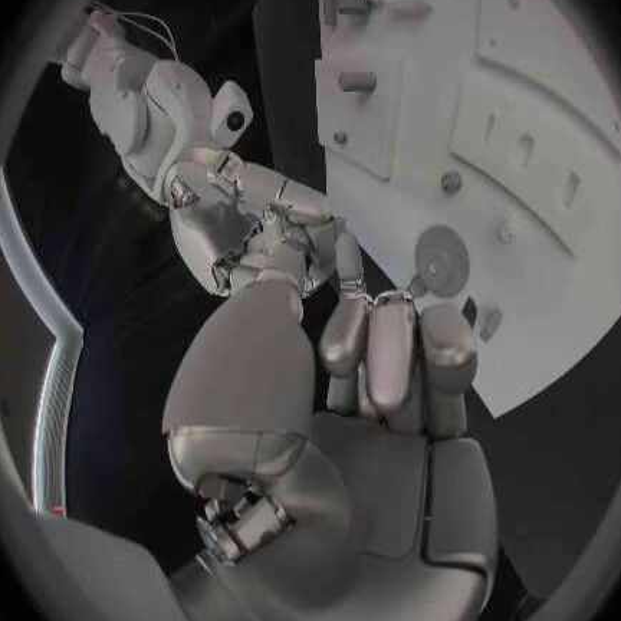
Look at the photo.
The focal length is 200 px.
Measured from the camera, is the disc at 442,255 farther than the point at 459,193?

Yep

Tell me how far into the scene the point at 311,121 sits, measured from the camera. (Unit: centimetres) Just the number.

28.5

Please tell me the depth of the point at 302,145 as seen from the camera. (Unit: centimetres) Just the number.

34.9

